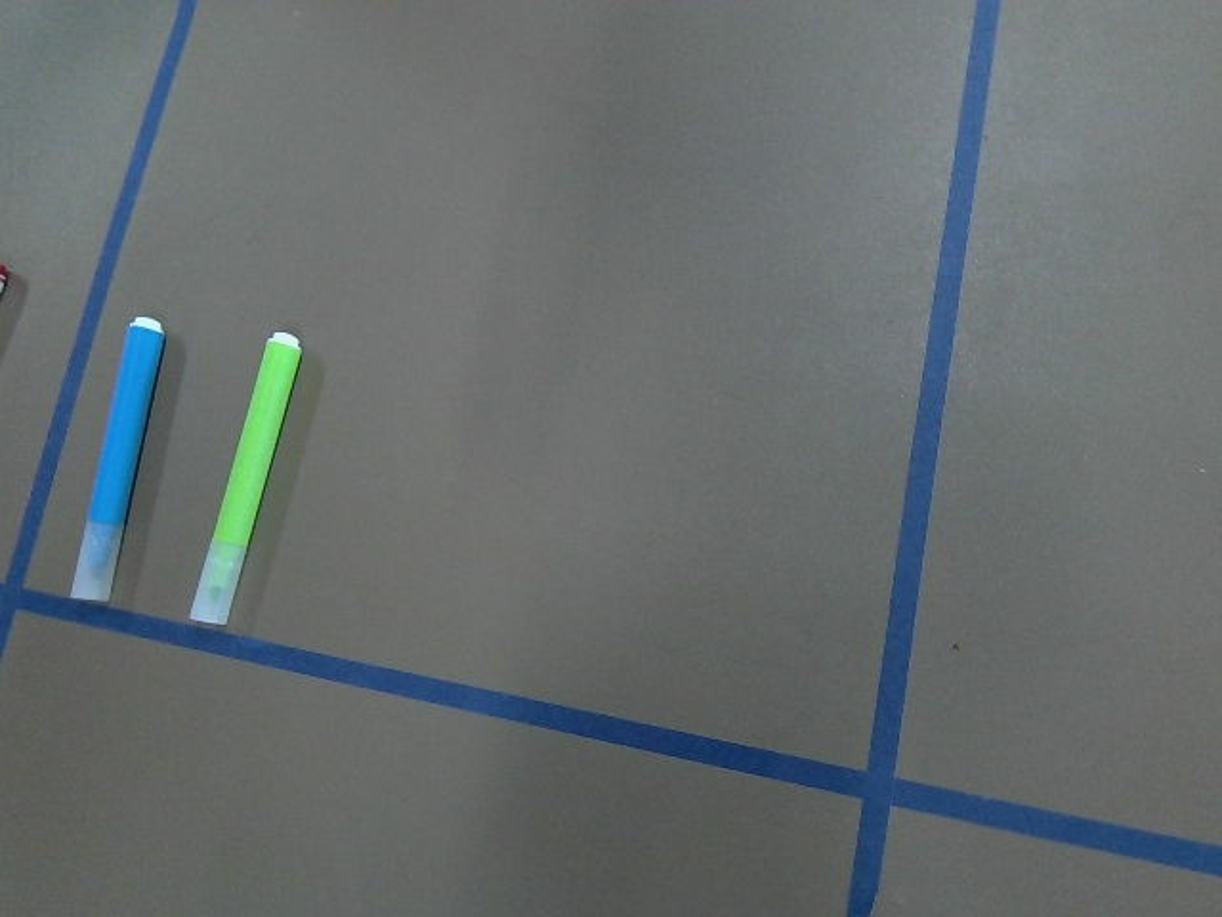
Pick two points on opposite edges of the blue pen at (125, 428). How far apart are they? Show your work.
Actual size ≈ 13.1 cm
Opposite edges: (89, 598), (149, 320)
Apparent size = sqrt((149 - 89)^2 + (598 - 320)^2) = 284 px
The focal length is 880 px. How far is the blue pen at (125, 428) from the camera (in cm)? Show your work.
Distance from the camera = focal length * actual size / apparent size = 880 * 13.1 / 284 = 40.6 cm
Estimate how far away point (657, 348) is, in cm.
38.4
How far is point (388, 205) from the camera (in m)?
0.422
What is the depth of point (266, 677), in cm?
38.2
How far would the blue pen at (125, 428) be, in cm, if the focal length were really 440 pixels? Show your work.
Distance from the camera = focal length * actual size / apparent size = 440 * 13.1 / 284 = 20.3 cm
